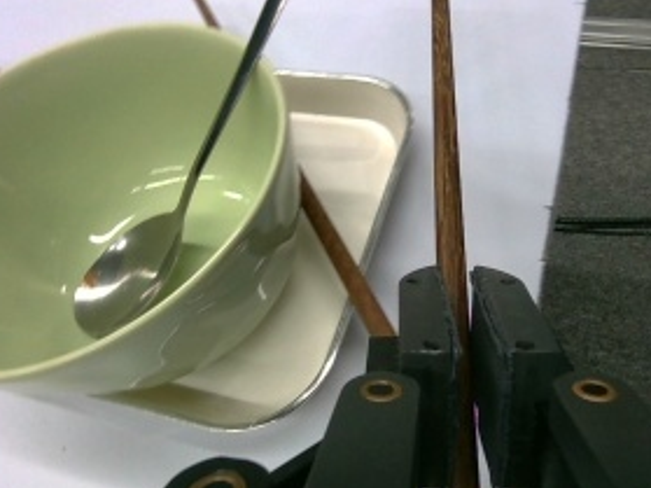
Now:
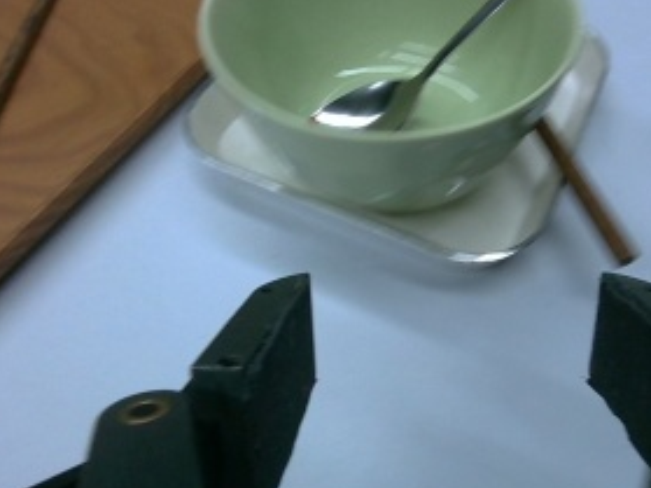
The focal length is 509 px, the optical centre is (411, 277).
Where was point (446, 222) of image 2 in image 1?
[246, 365]
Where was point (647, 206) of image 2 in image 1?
hidden
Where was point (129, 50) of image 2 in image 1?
out of view
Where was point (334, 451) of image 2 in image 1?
out of view
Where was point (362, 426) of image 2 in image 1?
out of view
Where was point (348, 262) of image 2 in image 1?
[142, 439]
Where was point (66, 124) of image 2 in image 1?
out of view
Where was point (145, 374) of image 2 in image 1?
out of view
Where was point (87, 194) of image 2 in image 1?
out of view
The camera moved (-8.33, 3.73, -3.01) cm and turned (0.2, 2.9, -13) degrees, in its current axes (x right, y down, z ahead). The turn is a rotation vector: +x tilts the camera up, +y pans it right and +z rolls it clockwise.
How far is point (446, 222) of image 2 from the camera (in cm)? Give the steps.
Match in image 1: (246, 365)
Lens distortion: small
Without the rotation = (246, 365) rotated by (-0.2, -2.9, 13) degrees = (201, 325)
Shift in x = 201 - 446 = -245 px
Pixels from centre = 201 - 411 = -210 px
Depth = (focal length * move right - pixels from centre * move ahead) / shift = (509 * (-8.33) - (-210) * (-3.01)) / (-245) = (-4239.97 - 632.1) / (-245) = -4872.07 / (-245) = 19.9 cm
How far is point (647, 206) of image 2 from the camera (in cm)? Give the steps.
Match in image 1: hidden, so can't triangulate
Depth by eye ~ 21.0 cm
